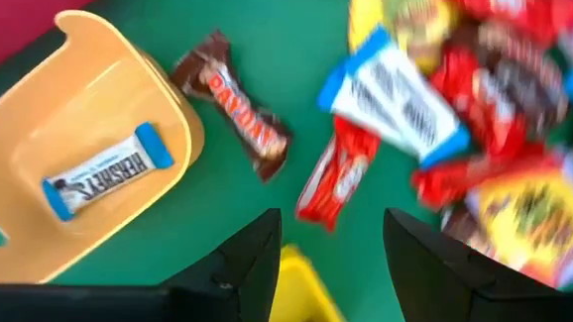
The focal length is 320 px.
- Please identify which of the orange basket near 31,164 and the spot at pixel 207,54 is nearest the camera. Tell me briefly.
- The spot at pixel 207,54 is the nearer one.
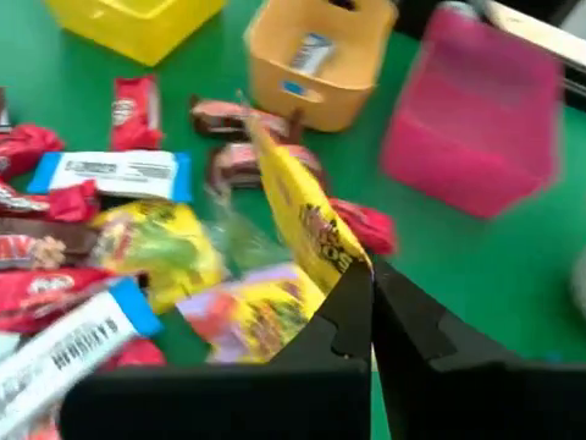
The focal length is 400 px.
- Please identify which of the orange basket near 316,55 and the candy near 73,245 is nearest the camera. Tell me briefly.
- The candy is the nearer one.
